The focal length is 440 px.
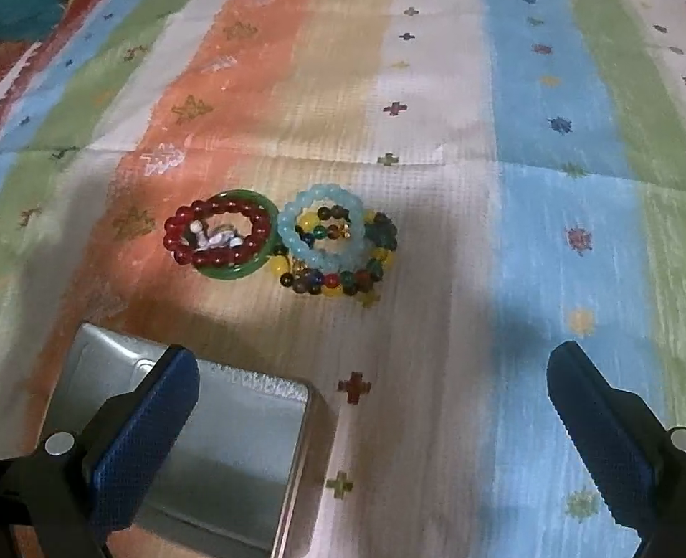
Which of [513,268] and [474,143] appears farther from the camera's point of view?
[474,143]

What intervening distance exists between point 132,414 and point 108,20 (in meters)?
0.669

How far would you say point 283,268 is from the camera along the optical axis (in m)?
0.294

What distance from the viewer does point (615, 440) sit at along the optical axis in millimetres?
73

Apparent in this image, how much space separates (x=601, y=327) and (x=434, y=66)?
273 mm

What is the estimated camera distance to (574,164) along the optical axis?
0.300 metres

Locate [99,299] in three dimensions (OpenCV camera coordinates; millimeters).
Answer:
(-180, 19, 290)

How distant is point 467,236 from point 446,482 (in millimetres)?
158

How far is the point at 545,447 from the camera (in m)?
0.217

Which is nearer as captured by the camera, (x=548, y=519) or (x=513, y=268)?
(x=548, y=519)

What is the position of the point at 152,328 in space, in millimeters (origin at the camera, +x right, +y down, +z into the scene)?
(-131, 36, 282)

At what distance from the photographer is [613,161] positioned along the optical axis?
298mm

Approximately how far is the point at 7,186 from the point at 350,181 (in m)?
0.379

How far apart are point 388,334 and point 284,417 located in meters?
0.079

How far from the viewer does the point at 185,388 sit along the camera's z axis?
10.8 cm

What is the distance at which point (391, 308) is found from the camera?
0.894 feet

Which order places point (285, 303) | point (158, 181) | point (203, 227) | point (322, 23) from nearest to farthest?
point (285, 303), point (203, 227), point (158, 181), point (322, 23)

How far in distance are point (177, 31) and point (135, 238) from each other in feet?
0.994

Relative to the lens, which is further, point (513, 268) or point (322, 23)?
point (322, 23)

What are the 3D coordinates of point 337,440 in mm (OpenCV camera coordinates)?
(-4, 92, 240)

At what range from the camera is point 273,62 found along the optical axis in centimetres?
39.6

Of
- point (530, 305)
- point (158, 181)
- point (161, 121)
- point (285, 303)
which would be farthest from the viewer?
point (161, 121)

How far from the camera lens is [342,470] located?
0.761 ft
